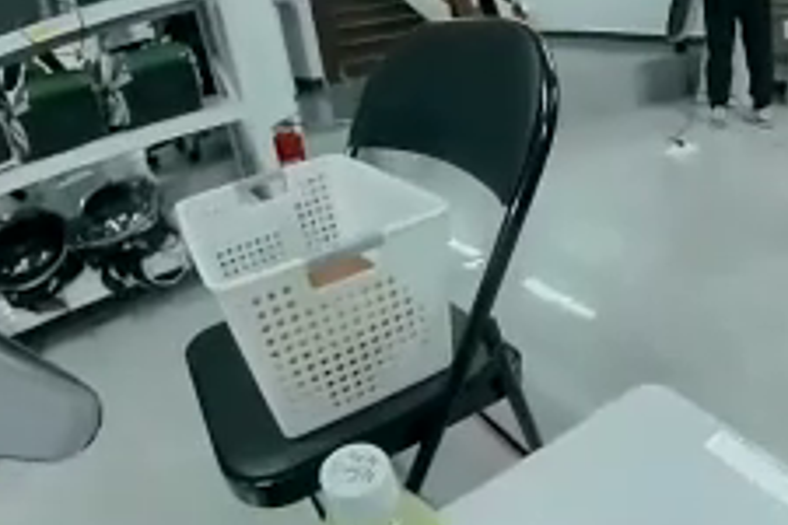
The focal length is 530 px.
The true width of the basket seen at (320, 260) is 23.0 centimetres.
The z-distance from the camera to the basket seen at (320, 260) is 47.1 centimetres.
